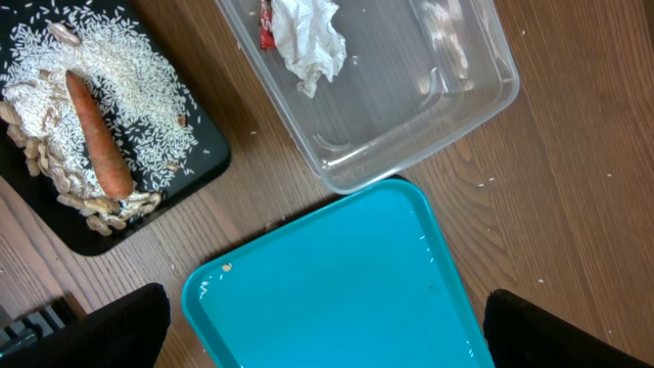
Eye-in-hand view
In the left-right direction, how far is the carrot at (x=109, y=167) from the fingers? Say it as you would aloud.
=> twenty-one centimetres to the left
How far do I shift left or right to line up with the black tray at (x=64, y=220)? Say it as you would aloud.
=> twenty-seven centimetres to the left
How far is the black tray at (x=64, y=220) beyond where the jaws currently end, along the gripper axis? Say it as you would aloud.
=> twenty-one centimetres
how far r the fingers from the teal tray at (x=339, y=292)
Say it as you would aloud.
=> thirty-two centimetres
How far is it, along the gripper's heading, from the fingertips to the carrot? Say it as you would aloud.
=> twenty-two centimetres
